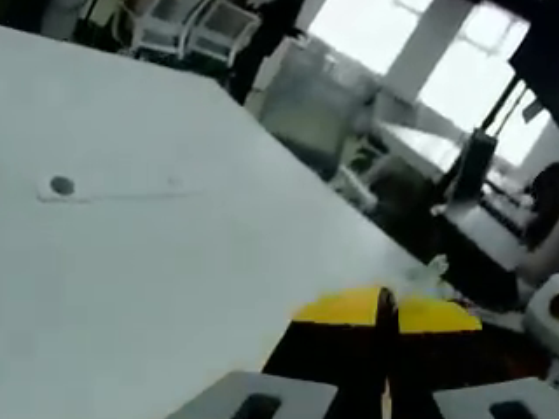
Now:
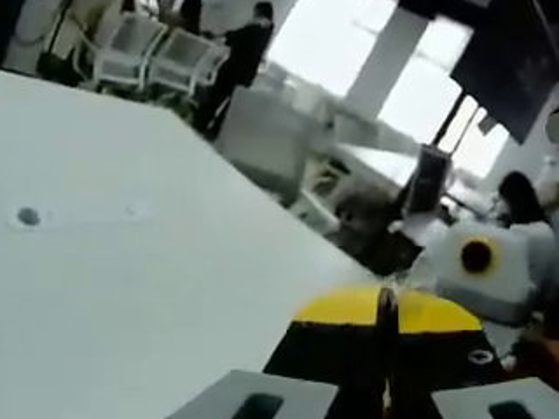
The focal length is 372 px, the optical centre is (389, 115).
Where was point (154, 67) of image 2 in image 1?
[194, 36]
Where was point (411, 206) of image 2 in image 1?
[456, 191]
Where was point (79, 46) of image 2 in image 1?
[118, 14]
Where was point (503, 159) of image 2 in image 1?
[542, 149]
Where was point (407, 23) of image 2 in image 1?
[451, 6]
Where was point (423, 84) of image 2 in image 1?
[465, 67]
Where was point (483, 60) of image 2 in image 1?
[538, 49]
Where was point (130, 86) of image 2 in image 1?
[169, 55]
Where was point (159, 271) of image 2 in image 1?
[197, 247]
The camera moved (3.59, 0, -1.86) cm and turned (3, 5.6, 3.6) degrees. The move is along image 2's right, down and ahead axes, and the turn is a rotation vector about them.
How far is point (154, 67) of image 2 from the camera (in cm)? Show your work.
Match in image 1: (194, 36)
Lens distortion: too large to triangulate
Estimated depth ≈ 255.0 cm
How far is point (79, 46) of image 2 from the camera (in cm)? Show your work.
Match in image 1: (118, 14)
Lens distortion: too large to triangulate
Estimated depth ≈ 190.7 cm
